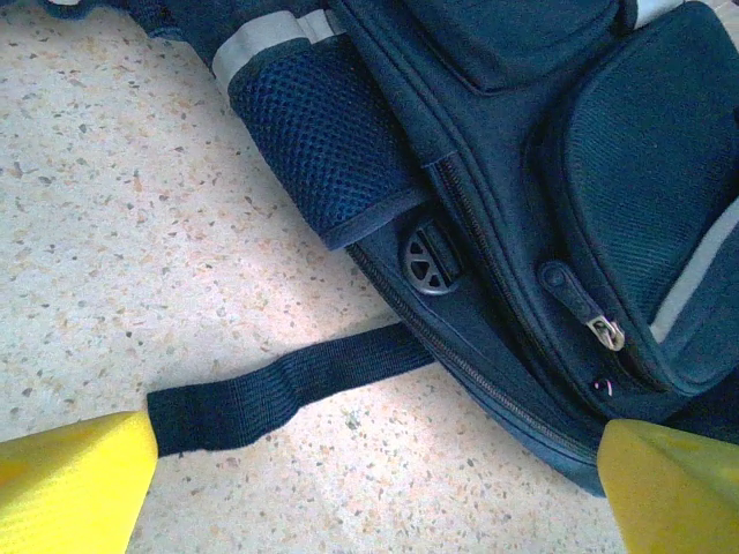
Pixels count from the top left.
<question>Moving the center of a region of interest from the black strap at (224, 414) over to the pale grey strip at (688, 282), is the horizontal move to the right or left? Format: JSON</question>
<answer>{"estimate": "right"}</answer>
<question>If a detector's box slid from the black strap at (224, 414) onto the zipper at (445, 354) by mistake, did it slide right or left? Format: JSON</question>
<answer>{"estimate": "right"}</answer>
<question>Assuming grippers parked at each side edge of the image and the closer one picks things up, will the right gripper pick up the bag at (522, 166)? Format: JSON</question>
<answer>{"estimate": "yes"}</answer>
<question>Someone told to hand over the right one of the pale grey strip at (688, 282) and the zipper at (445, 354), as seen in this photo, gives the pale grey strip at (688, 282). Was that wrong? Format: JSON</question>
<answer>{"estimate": "no"}</answer>
